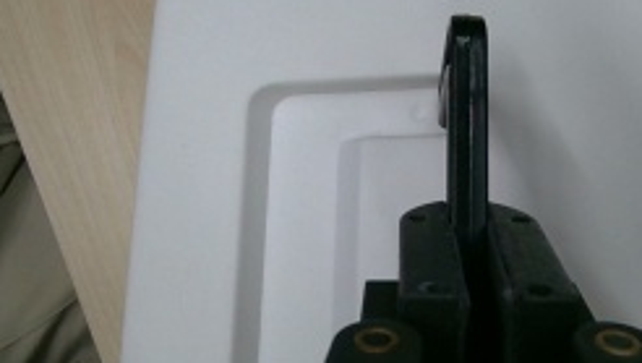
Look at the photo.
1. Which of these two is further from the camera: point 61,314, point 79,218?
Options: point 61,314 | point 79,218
point 61,314
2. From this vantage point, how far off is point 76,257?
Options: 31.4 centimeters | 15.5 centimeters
31.4 centimeters
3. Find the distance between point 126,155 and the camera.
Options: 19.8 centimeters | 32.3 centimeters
32.3 centimeters
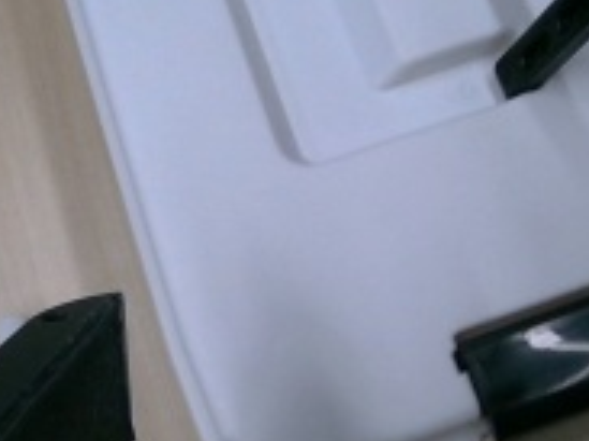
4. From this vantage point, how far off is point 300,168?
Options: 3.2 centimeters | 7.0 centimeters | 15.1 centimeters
15.1 centimeters
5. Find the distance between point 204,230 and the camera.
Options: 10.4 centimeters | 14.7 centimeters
14.7 centimeters
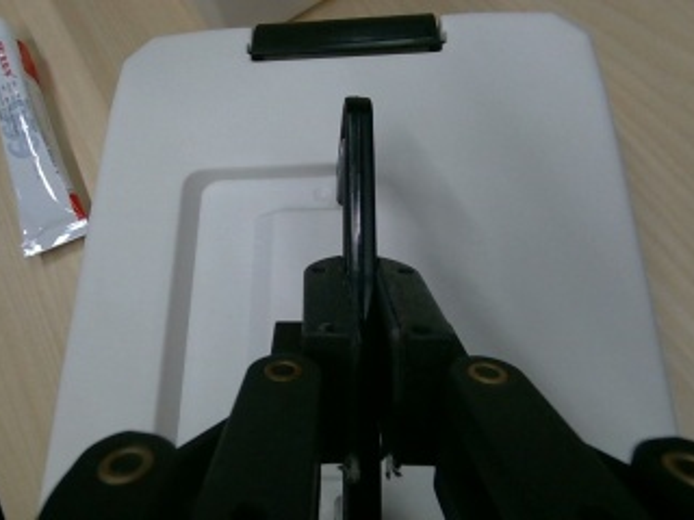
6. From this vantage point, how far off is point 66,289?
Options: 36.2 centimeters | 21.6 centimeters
21.6 centimeters
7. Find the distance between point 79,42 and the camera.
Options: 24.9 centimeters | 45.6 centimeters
24.9 centimeters
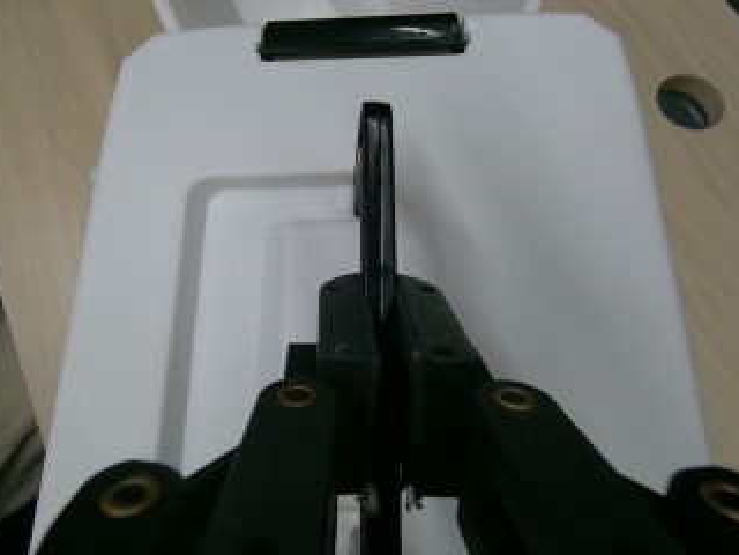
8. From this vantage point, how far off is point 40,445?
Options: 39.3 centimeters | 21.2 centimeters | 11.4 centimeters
39.3 centimeters
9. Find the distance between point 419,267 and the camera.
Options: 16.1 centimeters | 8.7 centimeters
16.1 centimeters
